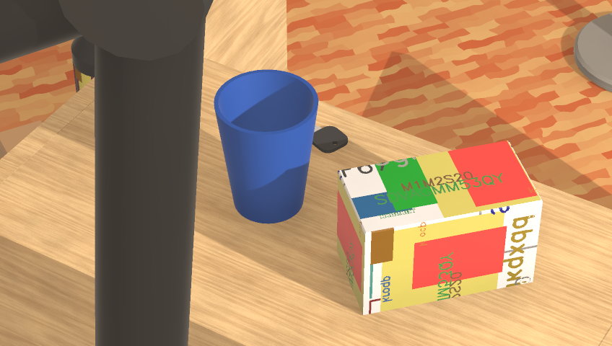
What is the distance between the camera and the key @ <329, 139>? Round it.

~121cm.

Looking at this photo, is point <345, 41> farther from the camera than point <435, 202>? (yes/no)

Yes.

Camera-to-cup @ <267, 156> range? Round it.

~110cm.

Give me the depth of the box @ <437, 226>. Round it.

~105cm.

Is point <106, 273> farther from the camera than point <425, 268>, or is it the other way around?

Point <425, 268>.

Along the viewing direction, how far away is point <239, 25>? Round it.

~146cm.

i need the depth for point <595, 34>
Round it.

~166cm.

How far from the camera would you say point <554, 189> is? Round it.

~118cm.

